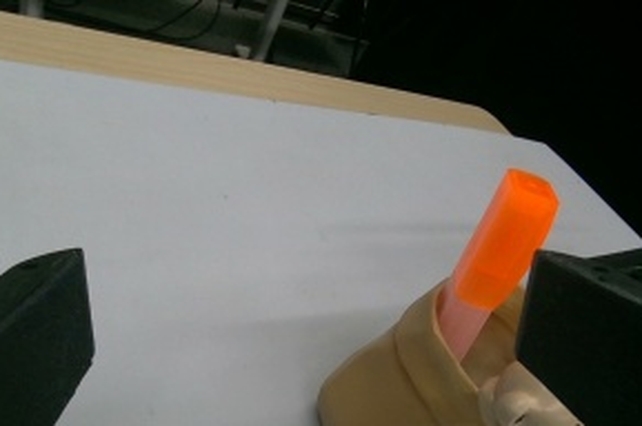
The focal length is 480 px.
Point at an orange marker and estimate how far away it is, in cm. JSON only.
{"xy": [514, 227], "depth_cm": 14.0}
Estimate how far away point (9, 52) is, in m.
0.32
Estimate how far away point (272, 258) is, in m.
0.27
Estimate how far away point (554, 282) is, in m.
0.09
